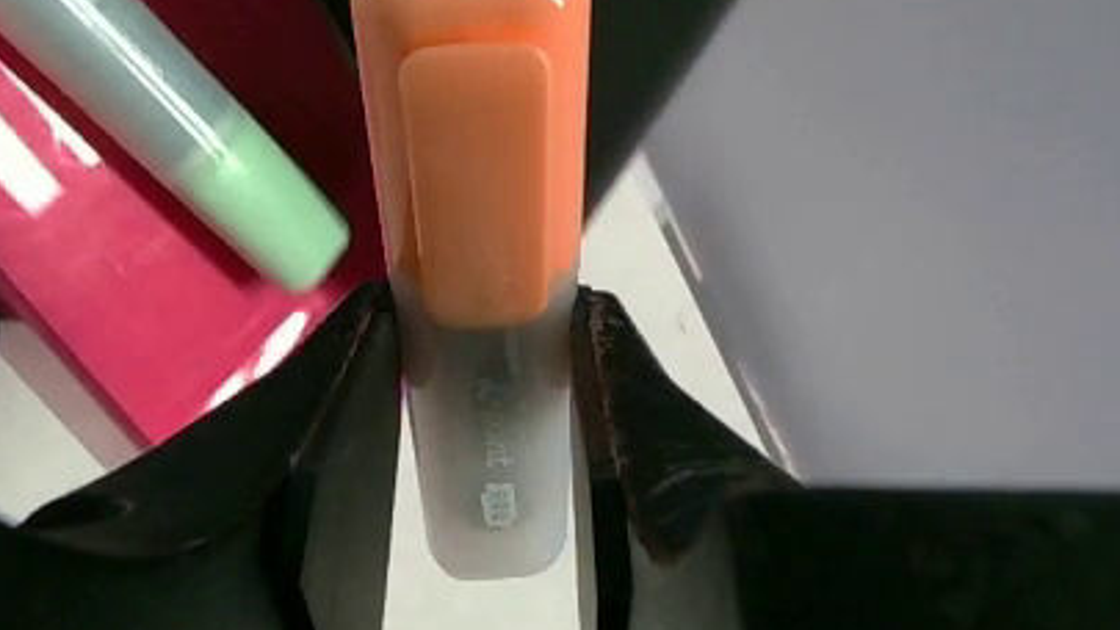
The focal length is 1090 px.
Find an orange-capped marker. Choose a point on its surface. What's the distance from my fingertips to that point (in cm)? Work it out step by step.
Where the fingertips would meet: at (487, 312), depth: about 14.9 cm
Orange-capped marker: at (471, 20), depth: about 10.6 cm
Ahead = object depth - fingertip depth = 10.6 - 14.9 = -4.3 cm
Right of the fingertips: about 0.0 cm
Down from the fingertips: about -3.3 cm
Straight-line distance = sqrt(ahead^2 + right^2 + down^2) = sqrt((-4.3)^2 + 0.0^2 + (-3.3)^2) = 5.4 cm
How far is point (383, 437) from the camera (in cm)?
11.9
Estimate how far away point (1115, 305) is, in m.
0.560
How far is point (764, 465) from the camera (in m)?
0.085
